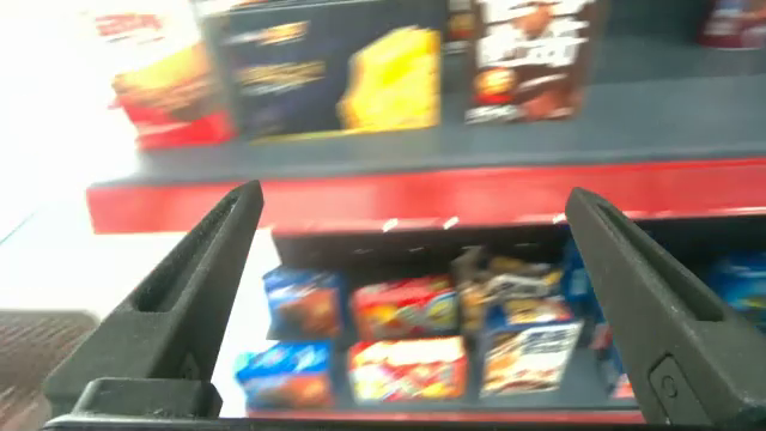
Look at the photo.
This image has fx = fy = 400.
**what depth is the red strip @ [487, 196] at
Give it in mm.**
301 mm

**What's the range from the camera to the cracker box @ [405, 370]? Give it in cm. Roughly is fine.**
55 cm

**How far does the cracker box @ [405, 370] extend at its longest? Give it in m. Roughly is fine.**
0.16 m

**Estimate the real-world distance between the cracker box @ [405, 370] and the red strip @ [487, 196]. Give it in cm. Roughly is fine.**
34 cm

